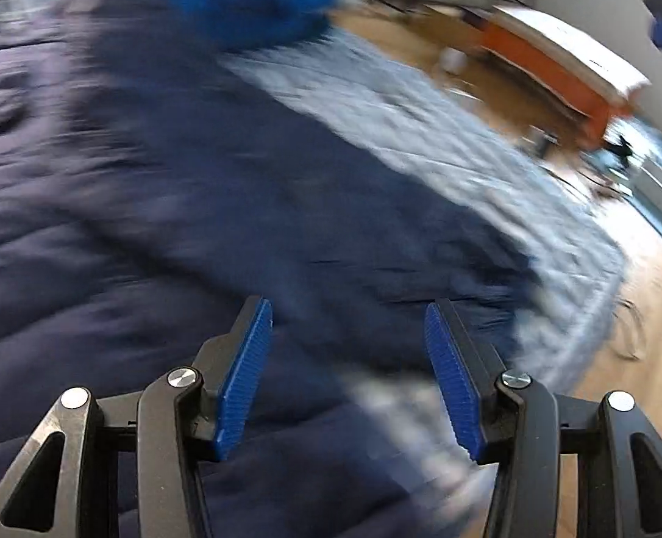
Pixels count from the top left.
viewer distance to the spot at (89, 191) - 208 millimeters
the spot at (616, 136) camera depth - 1075 millimeters
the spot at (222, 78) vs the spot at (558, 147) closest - the spot at (222, 78)
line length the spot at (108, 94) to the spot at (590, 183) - 1243 millimeters
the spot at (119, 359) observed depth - 180 millimeters
